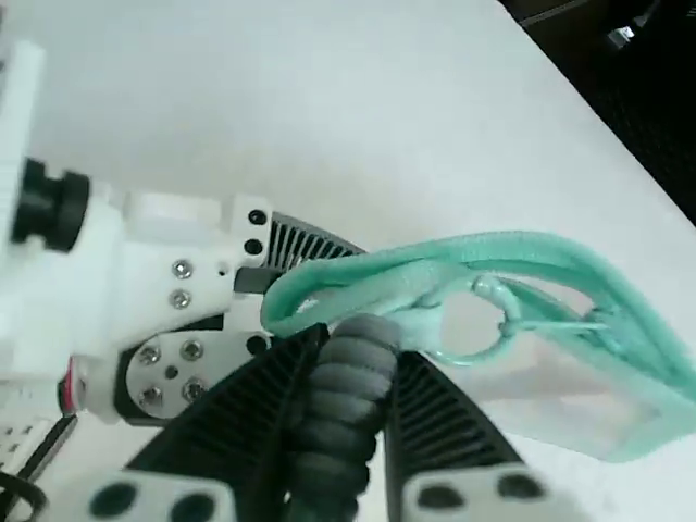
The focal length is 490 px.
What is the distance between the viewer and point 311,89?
0.387 m

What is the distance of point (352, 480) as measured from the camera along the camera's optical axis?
0.100 m

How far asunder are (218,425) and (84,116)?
319 millimetres

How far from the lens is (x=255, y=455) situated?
89 millimetres

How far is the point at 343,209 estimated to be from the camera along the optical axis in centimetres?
35.8

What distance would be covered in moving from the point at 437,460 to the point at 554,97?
0.431 m

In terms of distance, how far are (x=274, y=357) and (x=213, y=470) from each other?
0.120 ft

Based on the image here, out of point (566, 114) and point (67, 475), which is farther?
point (566, 114)

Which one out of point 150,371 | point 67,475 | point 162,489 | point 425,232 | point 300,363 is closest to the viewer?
point 162,489

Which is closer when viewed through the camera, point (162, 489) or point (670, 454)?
point (162, 489)

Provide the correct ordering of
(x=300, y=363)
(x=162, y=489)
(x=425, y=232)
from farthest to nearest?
1. (x=425, y=232)
2. (x=300, y=363)
3. (x=162, y=489)

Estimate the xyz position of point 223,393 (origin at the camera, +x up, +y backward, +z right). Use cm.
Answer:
(-2.8, -10.3, -2.9)

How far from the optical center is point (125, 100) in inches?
13.68

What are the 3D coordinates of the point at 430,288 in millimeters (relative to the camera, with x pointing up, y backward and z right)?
(-8, -137, 19)

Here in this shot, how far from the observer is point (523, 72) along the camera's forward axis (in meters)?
0.445

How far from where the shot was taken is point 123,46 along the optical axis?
36.2cm

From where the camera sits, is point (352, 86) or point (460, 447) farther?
point (352, 86)

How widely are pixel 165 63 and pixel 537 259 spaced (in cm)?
32.8

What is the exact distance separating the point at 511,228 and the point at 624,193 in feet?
0.393

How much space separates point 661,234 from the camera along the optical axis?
0.419m

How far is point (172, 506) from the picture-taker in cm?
7.2

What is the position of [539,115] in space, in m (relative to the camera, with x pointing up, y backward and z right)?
(0.128, -0.432, 0.157)

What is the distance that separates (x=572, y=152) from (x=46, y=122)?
406mm
